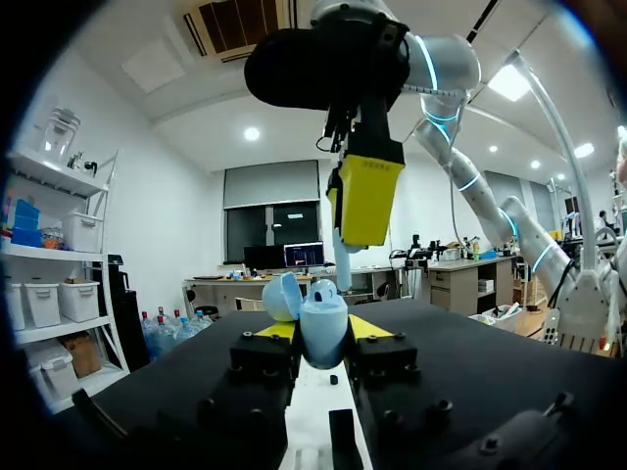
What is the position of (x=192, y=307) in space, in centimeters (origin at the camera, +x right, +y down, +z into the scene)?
(-159.7, 84.5, 205.7)

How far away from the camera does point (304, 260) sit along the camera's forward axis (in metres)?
2.72

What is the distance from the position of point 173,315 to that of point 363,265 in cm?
266.0

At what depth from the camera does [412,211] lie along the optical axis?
9.933 ft

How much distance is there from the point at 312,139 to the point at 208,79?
1.56 metres

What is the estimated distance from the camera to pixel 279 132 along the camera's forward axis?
225.7 cm

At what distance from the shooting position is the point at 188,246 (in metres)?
2.40

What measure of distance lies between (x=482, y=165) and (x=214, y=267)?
16.797 feet

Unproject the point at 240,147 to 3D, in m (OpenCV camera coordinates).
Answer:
(-1.122, -1.248, 2.451)

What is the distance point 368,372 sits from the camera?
0.07 meters

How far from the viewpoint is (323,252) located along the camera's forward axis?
2731 mm

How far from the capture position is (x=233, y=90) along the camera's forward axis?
4.788ft

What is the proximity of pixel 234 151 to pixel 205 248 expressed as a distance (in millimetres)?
1532

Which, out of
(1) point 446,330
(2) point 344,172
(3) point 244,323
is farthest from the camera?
(3) point 244,323

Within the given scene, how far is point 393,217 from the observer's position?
3.04 meters

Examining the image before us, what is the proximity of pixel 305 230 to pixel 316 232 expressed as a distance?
0.18 metres

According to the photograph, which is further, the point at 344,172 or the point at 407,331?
the point at 407,331

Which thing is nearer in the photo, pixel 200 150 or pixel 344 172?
pixel 344 172

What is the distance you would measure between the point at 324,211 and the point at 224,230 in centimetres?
162.2

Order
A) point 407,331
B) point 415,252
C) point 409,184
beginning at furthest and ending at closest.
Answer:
1. point 409,184
2. point 415,252
3. point 407,331

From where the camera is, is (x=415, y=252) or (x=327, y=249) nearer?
(x=415, y=252)

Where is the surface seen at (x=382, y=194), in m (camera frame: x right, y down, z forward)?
(0.026, -0.020, 0.086)

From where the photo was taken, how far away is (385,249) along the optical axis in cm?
299.0
